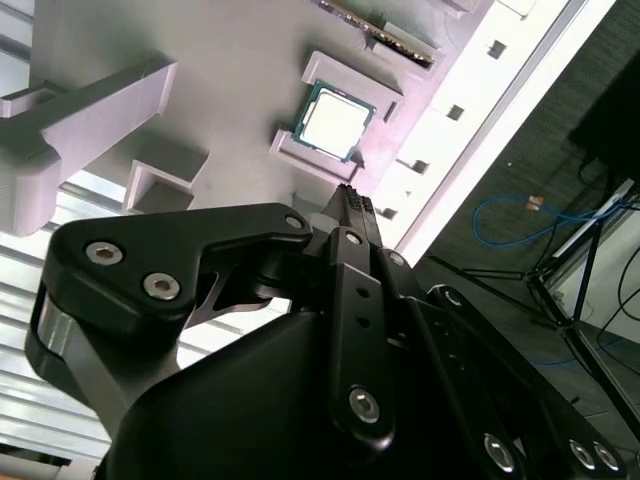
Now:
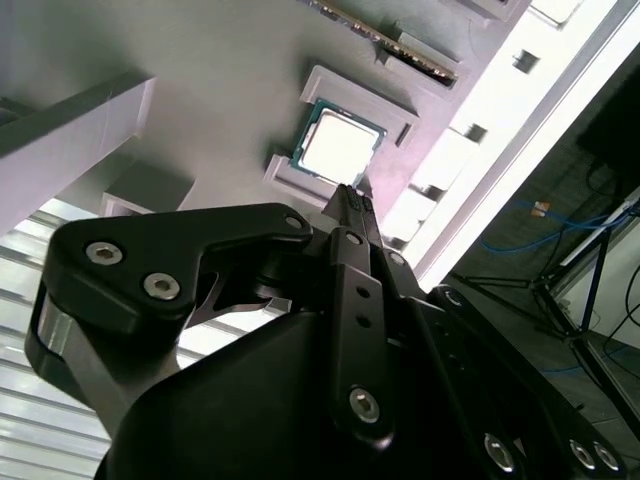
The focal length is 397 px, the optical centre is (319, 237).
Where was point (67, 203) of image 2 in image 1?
[94, 175]
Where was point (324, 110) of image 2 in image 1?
[322, 90]
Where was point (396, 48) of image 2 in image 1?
[382, 35]
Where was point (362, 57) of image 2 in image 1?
[354, 44]
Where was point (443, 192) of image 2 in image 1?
[427, 165]
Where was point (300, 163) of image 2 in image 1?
[301, 137]
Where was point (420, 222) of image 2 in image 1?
[407, 193]
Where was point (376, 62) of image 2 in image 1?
[366, 48]
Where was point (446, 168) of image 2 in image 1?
[429, 143]
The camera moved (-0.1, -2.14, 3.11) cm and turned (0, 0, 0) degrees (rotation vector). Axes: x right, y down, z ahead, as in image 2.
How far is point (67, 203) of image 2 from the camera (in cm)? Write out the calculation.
Same point in image 1: (94, 175)
Lens distortion: small
Without the rotation = (94, 175) rotated by (0, 0, 0) degrees = (94, 175)
Parallax in y = 175 - 203 = -28 px
Pixels from centre = 175 - 237 = -62 px
Depth = (focal length * move down - pixels from centre * move ahead) / parallax = (397 * (-2.14) - (-62) * 3.11) / (-28) = (-849.58 - (-192.82)) / (-28) = -656.76 / (-28) = 23.5 cm
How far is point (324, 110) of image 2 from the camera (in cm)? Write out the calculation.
Same point in image 1: (322, 90)
Lens distortion: small
Without the rotation = (322, 90) rotated by (0, 0, 0) degrees = (322, 90)
Parallax in y = 90 - 110 = -20 px
Pixels from centre = 90 - 237 = -147 px
Depth = (focal length * move down - pixels from centre * move ahead) / parallax = (397 * (-2.14) - (-147) * 3.11) / (-20) = (-849.58 - (-457.17)) / (-20) = -392.41 / (-20) = 19.6 cm
